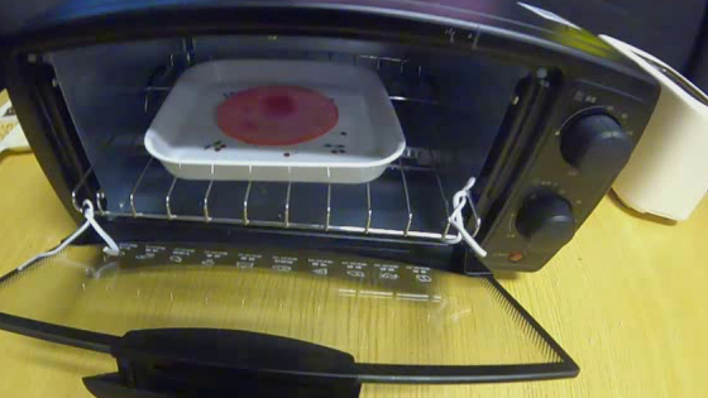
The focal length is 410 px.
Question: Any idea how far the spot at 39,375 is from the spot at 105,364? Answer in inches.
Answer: Approximately 1.9 inches.

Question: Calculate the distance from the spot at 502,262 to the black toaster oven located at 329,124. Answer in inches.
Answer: The distance is about 5.9 inches.

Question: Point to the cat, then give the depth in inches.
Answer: I can't see the cat here.

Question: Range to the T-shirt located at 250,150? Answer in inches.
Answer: I can't see the T-shirt here.

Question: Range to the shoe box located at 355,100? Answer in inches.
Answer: The camera can't see the shoe box from here.

